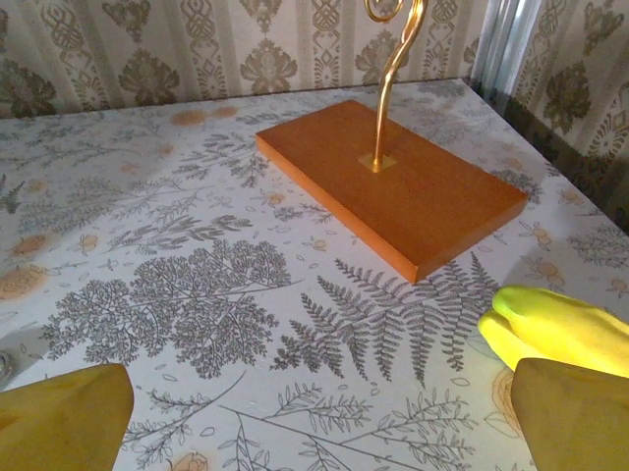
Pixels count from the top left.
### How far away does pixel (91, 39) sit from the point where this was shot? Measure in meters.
Approx. 0.415 m.

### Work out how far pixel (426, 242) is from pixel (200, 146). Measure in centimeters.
Approx. 24.9 cm.

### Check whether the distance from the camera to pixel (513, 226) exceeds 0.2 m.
Yep.

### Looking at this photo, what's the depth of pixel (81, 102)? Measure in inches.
Approx. 17.9 in.

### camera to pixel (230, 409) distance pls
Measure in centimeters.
Approx. 19.7 cm.

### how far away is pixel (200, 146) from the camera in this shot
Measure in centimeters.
Approx. 38.6 cm.

